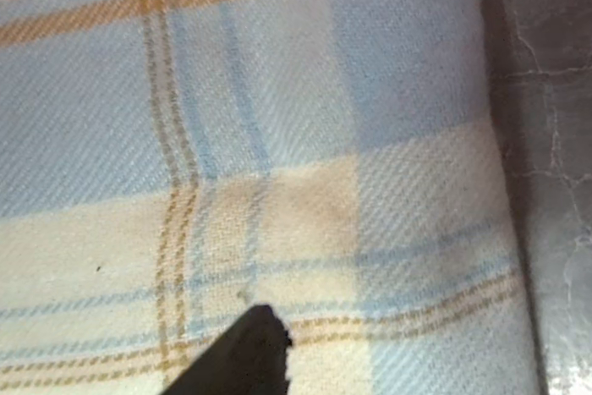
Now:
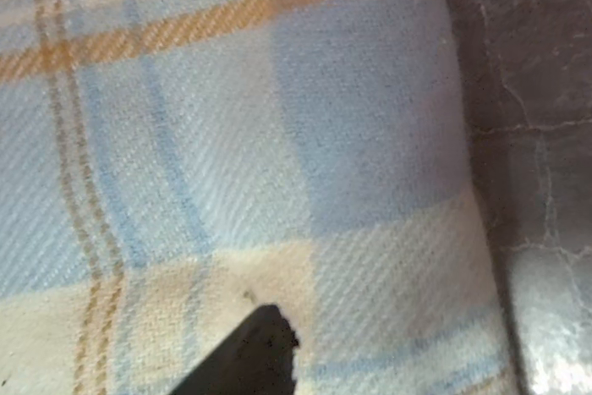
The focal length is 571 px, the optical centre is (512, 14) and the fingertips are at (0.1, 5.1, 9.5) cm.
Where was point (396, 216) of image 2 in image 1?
[427, 133]
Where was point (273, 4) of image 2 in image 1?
out of view
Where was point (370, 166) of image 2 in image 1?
[407, 93]
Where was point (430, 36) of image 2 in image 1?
out of view
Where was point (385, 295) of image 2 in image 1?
[417, 197]
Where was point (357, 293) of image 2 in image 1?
[394, 195]
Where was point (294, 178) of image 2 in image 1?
[344, 103]
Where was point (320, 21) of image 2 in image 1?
out of view
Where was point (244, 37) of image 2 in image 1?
out of view
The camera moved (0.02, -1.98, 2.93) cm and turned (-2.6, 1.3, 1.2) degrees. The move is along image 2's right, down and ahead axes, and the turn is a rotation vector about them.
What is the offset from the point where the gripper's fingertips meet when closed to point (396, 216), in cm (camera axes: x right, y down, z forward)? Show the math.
Match in image 1: (427, 133)
Lens distortion: small
Corrected for the turn = (427, 133) rotated by (2.6, -1.3, -1.2) degrees = (417, 108)
Parallax in y = 108 - 216 = -108 px
Pixels from centre = 108 - 14 = 94 px
Depth = (focal length · move down - pixels from centre · move ahead) / parallax = (571 · (-1.98) - 94 · 2.93) / (-108) = (-1130.58 - 275.42) / (-108) = -1406 / (-108) = 13.0 cm
Right of the camera ≈ -2.7 cm
Down from the camera ≈ 4.3 cm
From the fingertips = (right, down, depth) - fingertips = (-2.7, 4.3, 13.0) - (0.1, 5.1, 9.5) = (-2.8, -0.8, 3.5) cm
If I closed now, would that point be between the fingertips? no
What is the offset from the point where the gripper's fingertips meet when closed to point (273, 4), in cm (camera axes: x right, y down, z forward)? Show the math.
Match in image 1: out of view, so can't triangulate
Estimated depth ≈ 14.8 cm
Right of the camera = (x - centre x) · depth / focal length = (273 - 512) · 14.8 / 571 = -6.2 cm
Down from the camera = (y - centre y) · depth / focal length = (4 - 14) · 14.8 / 571 = -0.3 cm
From the fingertips = (right, down, depth) - fingertips = (-6.2, -0.3, 14.8) - (0.1, 5.1, 9.5) = (-6.3, -5.4, 5.3) cm
If I closed now, would that point be between the fingertips? no
